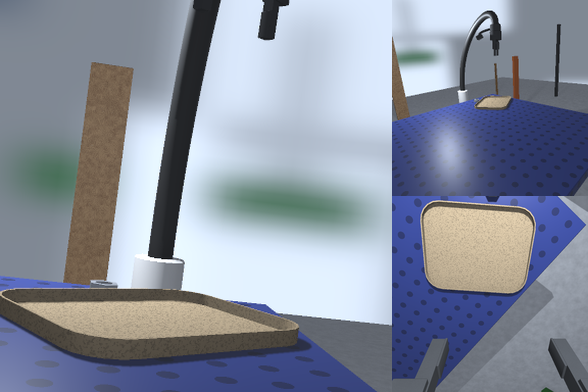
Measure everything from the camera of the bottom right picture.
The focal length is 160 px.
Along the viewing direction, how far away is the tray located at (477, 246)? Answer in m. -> about 0.41 meters
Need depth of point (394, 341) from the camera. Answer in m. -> about 0.53 meters
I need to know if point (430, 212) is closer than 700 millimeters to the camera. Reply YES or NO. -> YES
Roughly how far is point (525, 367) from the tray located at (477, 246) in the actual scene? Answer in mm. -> about 1499 millimeters
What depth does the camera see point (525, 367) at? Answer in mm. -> about 1593 millimeters
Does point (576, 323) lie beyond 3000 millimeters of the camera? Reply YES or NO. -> NO
